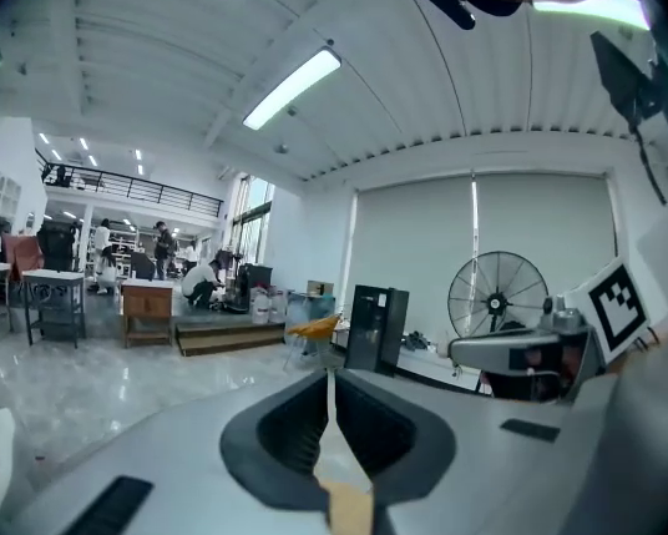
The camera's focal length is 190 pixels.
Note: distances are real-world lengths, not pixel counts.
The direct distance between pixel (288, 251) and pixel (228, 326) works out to 193 centimeters.
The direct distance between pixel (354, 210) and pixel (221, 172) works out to 622 centimeters.
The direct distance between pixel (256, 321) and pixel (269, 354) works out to 84 centimeters.
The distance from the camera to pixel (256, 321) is 296 centimeters.
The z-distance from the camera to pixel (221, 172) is 621 centimeters.
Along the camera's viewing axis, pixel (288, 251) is 391 centimeters out.
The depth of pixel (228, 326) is 255 centimeters.
